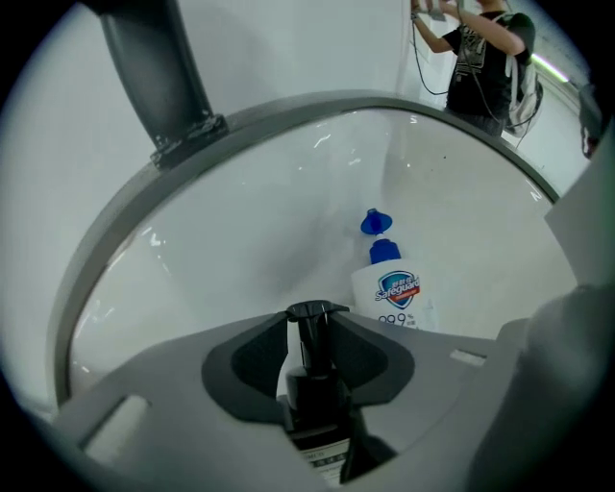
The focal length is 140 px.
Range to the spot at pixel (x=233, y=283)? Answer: Looks like 10.3 centimeters.
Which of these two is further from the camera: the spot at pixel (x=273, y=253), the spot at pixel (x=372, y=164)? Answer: Looks like the spot at pixel (x=372, y=164).
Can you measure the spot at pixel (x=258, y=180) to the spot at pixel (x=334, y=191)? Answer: Around 7.0 centimeters.
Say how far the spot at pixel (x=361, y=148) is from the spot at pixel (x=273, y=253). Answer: My estimate is 13.6 centimeters.
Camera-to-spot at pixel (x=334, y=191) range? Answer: Looks like 13.0 centimeters.
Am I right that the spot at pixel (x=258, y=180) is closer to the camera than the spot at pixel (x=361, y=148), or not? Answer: yes
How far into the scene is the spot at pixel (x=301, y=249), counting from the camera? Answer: I'd estimate 12.6 centimeters.
